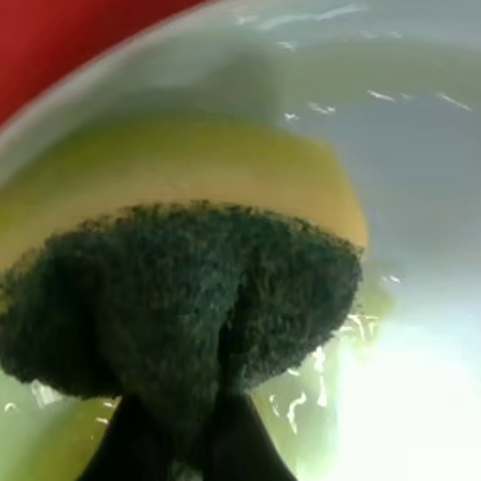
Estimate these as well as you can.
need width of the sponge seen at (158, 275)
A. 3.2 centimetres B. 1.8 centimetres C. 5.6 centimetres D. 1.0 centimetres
C. 5.6 centimetres
